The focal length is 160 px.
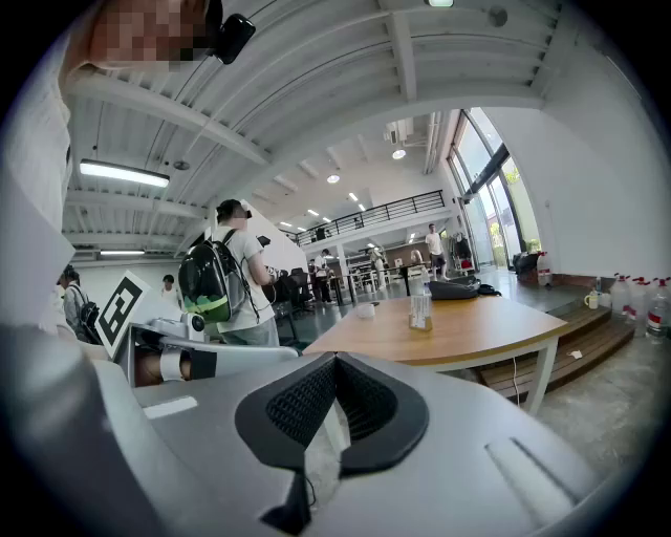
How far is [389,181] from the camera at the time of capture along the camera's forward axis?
5771 millimetres

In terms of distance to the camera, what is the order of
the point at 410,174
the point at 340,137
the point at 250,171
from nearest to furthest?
the point at 340,137 → the point at 250,171 → the point at 410,174

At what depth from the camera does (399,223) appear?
5912 mm

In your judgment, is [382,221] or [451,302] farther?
[382,221]

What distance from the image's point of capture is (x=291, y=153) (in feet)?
5.576

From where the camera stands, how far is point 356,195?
20.250 feet

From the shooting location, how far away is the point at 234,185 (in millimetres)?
2103

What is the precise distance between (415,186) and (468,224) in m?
2.784

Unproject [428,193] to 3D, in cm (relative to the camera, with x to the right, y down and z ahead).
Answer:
(370.0, -311.8, 538.0)

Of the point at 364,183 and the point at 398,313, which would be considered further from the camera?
the point at 364,183

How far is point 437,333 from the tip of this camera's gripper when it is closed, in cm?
61.7

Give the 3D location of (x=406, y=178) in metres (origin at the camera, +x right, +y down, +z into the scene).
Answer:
(2.903, -3.801, 5.594)

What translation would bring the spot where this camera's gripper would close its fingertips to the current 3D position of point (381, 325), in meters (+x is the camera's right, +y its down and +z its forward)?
(0.246, 0.226, 0.674)

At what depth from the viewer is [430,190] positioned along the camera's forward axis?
5438 millimetres

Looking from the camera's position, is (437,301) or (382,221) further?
(382,221)

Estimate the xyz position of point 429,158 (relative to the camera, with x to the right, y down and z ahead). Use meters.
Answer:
(3.422, -4.109, 4.525)

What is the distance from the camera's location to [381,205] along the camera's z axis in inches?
238.44

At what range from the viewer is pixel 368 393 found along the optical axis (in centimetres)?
7.0

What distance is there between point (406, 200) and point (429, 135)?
2580 mm

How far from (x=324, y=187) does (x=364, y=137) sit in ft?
7.997

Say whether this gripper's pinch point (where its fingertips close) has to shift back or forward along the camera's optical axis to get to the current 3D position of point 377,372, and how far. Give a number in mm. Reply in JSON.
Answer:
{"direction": "back", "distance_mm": 34}

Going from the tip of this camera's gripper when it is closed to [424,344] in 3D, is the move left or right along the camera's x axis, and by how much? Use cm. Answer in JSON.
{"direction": "right", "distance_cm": 32.0}

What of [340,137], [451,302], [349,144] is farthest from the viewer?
[349,144]

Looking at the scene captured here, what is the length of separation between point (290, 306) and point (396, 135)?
218.80 inches

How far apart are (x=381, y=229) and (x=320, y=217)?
258.3 centimetres

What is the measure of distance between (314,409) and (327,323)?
2.653 meters

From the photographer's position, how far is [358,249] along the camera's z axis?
6.450 m
